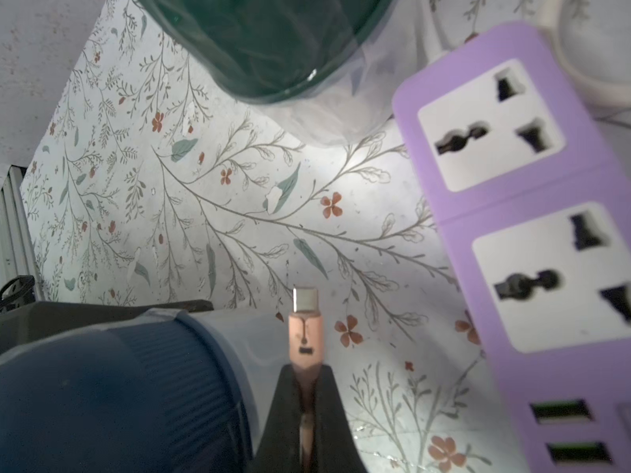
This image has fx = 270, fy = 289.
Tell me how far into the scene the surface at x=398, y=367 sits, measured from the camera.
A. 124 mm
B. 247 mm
A
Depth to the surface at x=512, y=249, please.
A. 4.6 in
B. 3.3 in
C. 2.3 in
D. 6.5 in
B
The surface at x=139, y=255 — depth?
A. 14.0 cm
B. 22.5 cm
B
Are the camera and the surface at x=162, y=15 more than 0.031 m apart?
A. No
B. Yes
B
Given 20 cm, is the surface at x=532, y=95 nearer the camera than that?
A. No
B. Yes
B
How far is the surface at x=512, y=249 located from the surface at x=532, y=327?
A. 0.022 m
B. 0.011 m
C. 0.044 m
A
